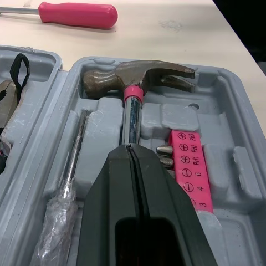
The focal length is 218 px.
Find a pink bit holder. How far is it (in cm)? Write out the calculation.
Location: (187, 166)
Endpoints: (175, 173), (206, 169)
Apparent size = √((206 - 175)² + (173 - 169)²) = 31 px
Physical size ≈ 1.6 cm
Depth = focal length × physical size / apparent size = 218 × 1.6 / 31 = 11.3 cm
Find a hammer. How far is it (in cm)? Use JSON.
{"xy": [137, 77], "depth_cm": 13.8}
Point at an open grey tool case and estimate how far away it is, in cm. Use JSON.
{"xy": [237, 183], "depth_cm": 10.8}
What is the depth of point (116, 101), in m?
0.140
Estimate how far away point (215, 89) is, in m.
0.158
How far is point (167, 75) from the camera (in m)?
0.140
